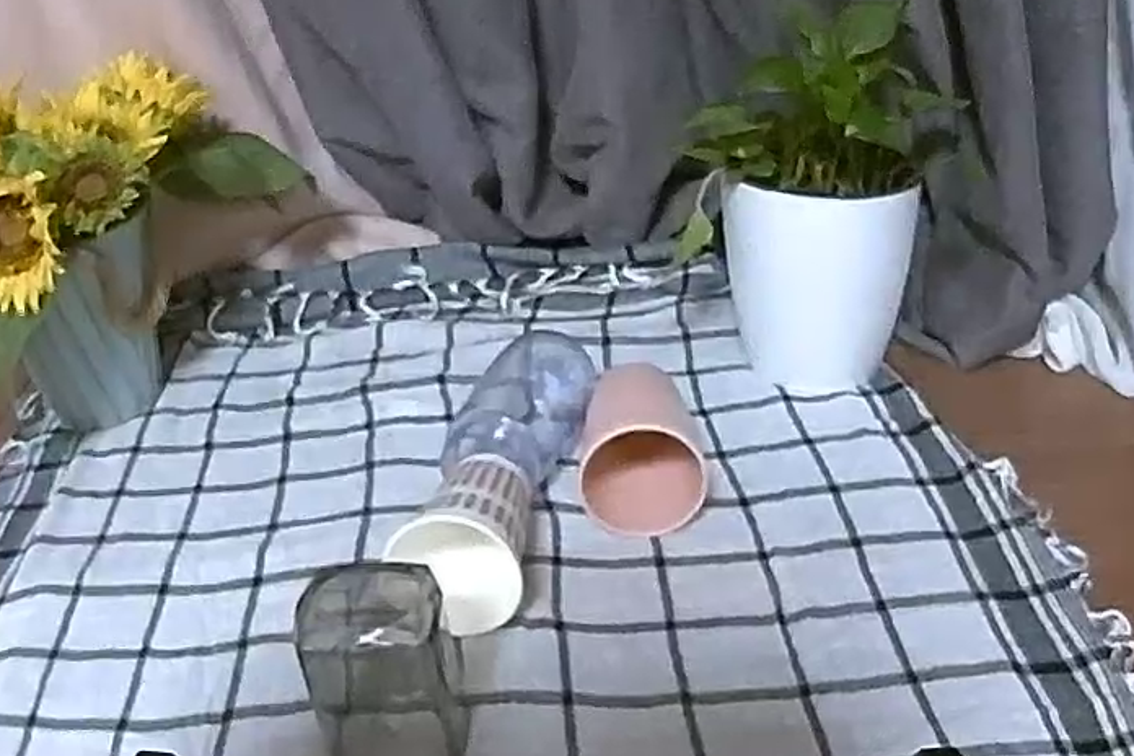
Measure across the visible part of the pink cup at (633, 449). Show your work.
Physical size: about 7.2 cm
Edges: (582, 449), (703, 449)
Size in the image = 703 - 582 = 121 px
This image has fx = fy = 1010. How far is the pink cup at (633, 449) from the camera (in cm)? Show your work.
Depth = focal length * physical size / size in the image = 1010 * 7.2 / 121 = 60.1 cm
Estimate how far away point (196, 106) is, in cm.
67.9
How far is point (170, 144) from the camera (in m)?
0.69
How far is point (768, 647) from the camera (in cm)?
50.7
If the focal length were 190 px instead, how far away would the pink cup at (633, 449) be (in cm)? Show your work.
Depth = focal length * physical size / size in the image = 190 * 7.2 / 121 = 11.3 cm
